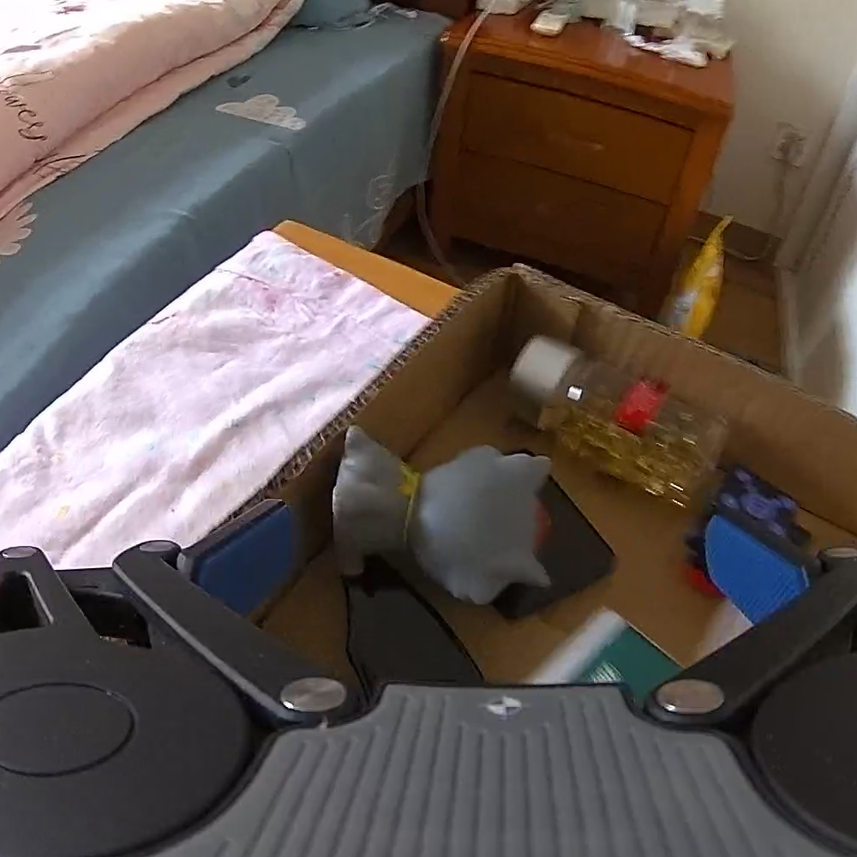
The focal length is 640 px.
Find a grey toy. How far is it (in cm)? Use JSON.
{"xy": [465, 518], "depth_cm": 20.6}
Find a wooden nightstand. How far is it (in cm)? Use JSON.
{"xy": [575, 152], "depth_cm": 101.7}
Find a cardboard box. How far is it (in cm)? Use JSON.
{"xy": [441, 398], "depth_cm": 28.0}
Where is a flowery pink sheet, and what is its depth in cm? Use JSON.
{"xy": [208, 398], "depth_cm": 29.9}
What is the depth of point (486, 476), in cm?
21.8
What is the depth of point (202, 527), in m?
0.251
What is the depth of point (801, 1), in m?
1.041
